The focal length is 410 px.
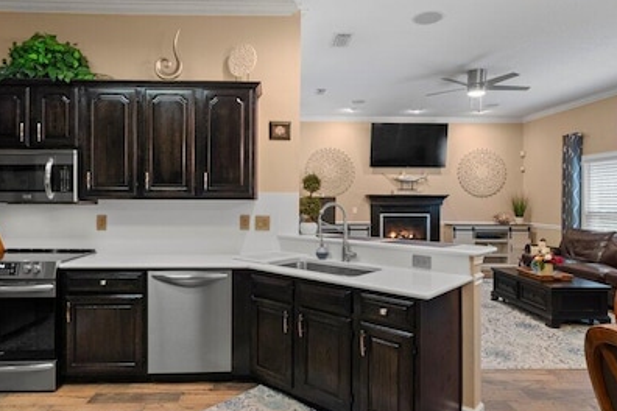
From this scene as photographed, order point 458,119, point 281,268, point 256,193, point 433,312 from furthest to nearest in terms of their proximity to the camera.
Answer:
point 458,119
point 256,193
point 281,268
point 433,312

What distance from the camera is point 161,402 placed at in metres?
2.84

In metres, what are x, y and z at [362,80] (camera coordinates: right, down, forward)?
(0.75, -1.79, 5.77)

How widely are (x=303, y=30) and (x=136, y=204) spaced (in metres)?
2.33

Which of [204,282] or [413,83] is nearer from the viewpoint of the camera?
[204,282]

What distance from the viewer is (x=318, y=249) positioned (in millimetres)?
3332

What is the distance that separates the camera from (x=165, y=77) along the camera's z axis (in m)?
3.52

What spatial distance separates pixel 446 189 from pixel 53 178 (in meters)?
7.03

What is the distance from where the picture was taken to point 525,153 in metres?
8.30

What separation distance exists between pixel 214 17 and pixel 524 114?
6.78 m

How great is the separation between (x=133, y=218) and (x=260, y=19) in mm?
2125

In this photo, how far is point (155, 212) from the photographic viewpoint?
363 cm

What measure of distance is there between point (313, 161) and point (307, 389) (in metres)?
5.80

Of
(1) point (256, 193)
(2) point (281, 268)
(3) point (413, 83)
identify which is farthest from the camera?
(3) point (413, 83)

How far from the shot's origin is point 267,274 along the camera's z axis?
9.82 feet

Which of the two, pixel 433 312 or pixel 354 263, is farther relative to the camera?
pixel 354 263

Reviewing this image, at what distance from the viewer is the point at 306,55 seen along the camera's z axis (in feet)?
15.5

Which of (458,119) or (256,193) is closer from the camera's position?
(256,193)

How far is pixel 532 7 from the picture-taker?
11.7 feet

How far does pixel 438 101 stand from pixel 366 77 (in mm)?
2074

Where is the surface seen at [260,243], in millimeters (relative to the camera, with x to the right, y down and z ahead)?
(-440, 338, 3713)

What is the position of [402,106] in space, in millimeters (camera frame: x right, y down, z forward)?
(1701, -1821, 7472)

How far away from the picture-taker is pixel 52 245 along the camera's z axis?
3.55 meters
